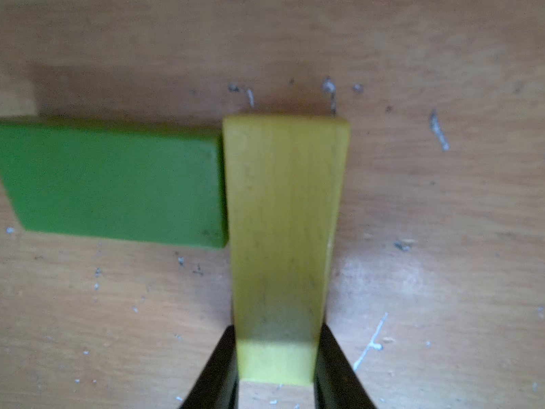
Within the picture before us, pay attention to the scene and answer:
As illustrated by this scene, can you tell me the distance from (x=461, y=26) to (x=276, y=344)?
0.10m

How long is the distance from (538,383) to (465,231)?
0.09 m

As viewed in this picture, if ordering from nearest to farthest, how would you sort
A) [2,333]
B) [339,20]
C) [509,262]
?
[339,20] → [509,262] → [2,333]

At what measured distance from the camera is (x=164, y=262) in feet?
0.27

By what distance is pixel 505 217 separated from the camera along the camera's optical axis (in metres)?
0.07

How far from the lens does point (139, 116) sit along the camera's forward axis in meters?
0.06

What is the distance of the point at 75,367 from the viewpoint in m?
0.11

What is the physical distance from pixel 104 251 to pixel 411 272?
4.19 inches

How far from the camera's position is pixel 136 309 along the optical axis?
9.2cm

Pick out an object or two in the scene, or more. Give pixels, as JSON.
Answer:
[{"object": "yellow plank", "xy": [283, 219]}, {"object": "green plank", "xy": [111, 181]}]

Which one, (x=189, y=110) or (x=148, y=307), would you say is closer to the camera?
(x=189, y=110)

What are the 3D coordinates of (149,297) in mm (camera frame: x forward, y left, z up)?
(88, 47, -34)

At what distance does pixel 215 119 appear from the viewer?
0.06 metres

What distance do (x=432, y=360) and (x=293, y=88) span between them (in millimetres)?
112

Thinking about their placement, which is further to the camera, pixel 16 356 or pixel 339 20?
pixel 16 356

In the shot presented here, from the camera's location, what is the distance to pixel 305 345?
78 mm

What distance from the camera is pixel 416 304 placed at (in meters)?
0.08

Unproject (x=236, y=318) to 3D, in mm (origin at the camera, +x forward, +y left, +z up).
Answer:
(75, 12, -35)
